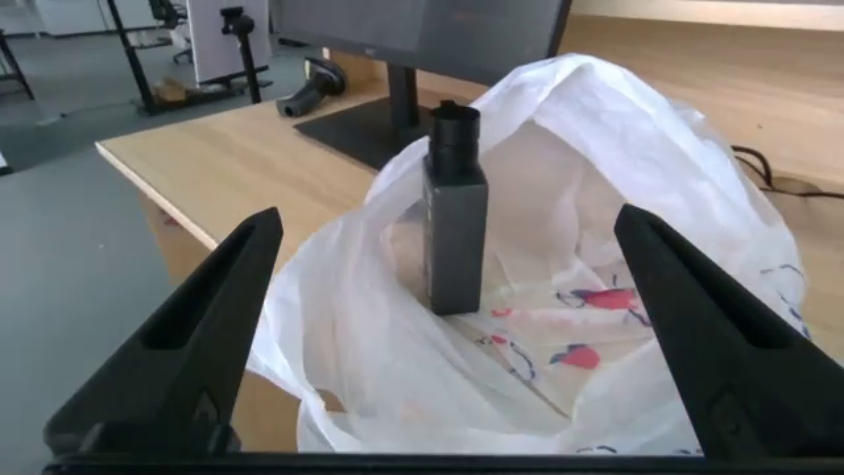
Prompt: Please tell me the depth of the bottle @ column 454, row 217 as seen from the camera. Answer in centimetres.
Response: about 26.6 cm

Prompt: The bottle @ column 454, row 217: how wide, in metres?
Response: about 0.036 m

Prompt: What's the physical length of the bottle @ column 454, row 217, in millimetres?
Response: about 141 mm

